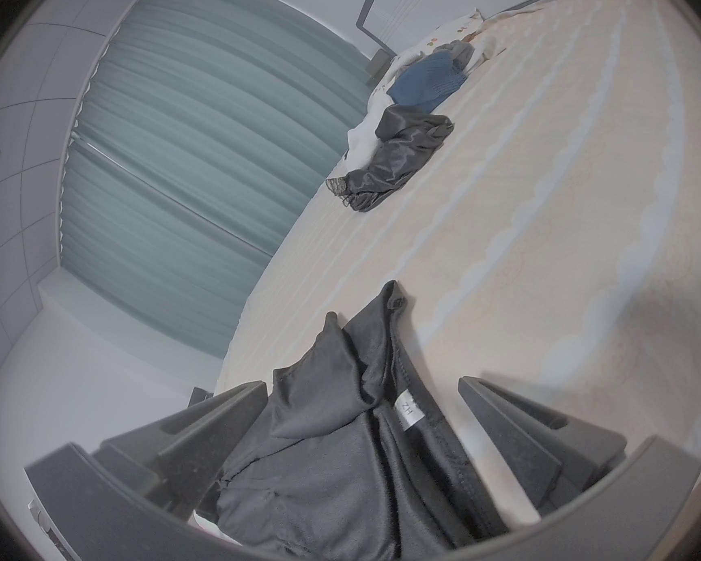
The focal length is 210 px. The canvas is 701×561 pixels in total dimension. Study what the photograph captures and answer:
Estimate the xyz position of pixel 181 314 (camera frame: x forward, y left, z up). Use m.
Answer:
(1.874, 1.801, -0.360)

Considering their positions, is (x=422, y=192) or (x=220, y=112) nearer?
(x=422, y=192)

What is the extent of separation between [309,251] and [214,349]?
240.7 cm

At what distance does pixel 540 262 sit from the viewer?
92 mm

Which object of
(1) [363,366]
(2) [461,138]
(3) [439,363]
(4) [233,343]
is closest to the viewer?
(3) [439,363]

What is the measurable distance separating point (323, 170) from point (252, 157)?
0.540 m

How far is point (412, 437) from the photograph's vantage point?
0.099 meters

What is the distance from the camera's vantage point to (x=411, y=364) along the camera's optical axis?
0.133m

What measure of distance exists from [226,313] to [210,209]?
1.048 meters

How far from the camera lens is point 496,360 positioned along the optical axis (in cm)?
9.2

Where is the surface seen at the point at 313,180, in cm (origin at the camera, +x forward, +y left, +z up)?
(148.6, 28.3, 75.3)

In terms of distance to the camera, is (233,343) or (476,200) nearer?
(476,200)

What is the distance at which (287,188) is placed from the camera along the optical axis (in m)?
1.486

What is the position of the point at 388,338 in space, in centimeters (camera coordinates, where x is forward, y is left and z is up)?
(14.9, -2.8, -4.3)

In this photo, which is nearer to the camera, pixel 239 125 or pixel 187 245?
pixel 239 125

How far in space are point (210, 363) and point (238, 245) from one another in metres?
1.576

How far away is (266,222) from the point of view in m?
1.595

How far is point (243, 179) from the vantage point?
138.8 centimetres

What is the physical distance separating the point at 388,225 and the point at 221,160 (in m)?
1.640

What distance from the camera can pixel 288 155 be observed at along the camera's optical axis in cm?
136.0

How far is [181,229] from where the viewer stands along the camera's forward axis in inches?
57.57

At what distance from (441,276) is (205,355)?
288.9cm

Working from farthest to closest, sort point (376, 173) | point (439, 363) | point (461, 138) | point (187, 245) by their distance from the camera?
point (187, 245) > point (376, 173) > point (461, 138) > point (439, 363)
